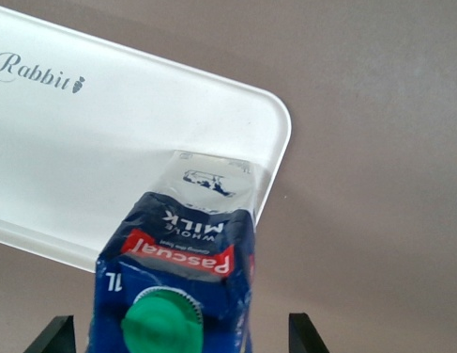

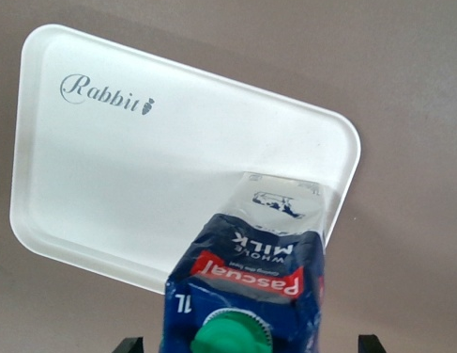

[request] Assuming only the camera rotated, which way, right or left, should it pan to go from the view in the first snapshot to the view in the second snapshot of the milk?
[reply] Left.
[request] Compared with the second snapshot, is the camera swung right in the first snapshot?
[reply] Yes.
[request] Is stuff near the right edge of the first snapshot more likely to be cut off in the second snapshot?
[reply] Yes.
